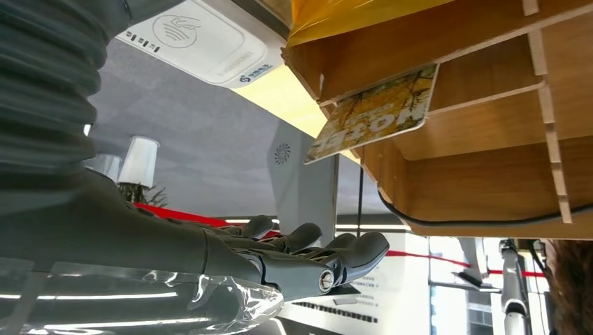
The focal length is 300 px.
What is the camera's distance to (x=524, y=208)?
19.3 cm

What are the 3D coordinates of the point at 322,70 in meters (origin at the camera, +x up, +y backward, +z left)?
(0.059, -0.178, -0.016)

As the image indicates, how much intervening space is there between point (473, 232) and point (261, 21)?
206 mm

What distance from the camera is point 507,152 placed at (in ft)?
0.697

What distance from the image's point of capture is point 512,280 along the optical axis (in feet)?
5.094

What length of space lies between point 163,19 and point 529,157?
262mm

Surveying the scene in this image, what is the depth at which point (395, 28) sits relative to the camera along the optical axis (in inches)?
5.95

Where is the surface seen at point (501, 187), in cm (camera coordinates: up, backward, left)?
(-1.1, -20.7, -14.2)

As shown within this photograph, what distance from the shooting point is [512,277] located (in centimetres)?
156.0

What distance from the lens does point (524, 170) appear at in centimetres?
20.2

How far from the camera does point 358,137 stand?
12.0cm

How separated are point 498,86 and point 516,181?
102 mm

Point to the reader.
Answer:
(203,38)

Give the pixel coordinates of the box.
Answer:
(490,105)

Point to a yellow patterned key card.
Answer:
(374, 112)

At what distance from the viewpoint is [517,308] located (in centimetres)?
149.3
